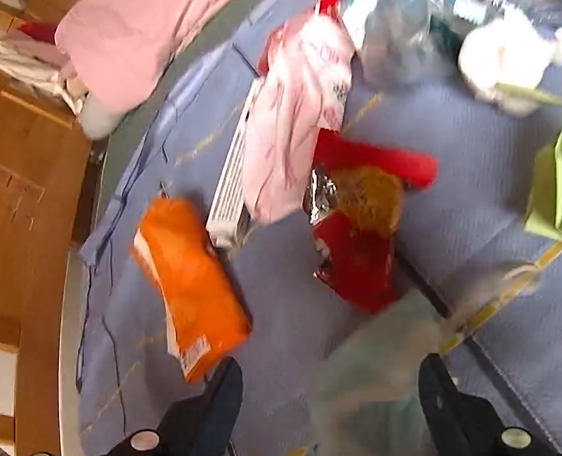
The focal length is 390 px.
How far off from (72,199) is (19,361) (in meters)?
0.38

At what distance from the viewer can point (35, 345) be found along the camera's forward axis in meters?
0.48

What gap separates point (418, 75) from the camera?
202 millimetres

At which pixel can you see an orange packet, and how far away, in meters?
(193, 279), 0.270 meters

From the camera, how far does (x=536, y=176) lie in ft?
0.43

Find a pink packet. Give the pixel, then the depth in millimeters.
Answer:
(298, 120), 239 millimeters

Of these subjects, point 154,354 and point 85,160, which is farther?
point 85,160

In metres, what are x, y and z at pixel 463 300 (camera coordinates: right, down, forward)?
(0.079, 0.031, 0.156)

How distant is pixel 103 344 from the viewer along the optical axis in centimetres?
43.3

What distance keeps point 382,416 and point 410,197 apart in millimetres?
112

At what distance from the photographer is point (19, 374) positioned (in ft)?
1.43

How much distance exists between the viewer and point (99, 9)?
28.48 inches

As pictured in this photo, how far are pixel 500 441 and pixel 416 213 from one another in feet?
0.46

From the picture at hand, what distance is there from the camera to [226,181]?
27.4 centimetres

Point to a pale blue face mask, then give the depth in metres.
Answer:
(376, 399), 0.161 metres

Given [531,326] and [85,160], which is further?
[85,160]

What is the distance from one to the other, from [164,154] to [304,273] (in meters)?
0.34

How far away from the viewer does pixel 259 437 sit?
8.25 inches

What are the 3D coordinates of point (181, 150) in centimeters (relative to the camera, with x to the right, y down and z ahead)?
(-11.8, -9.2, 44.5)

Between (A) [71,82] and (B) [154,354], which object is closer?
(B) [154,354]

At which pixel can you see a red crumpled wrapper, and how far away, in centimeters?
(357, 241), 18.1 centimeters
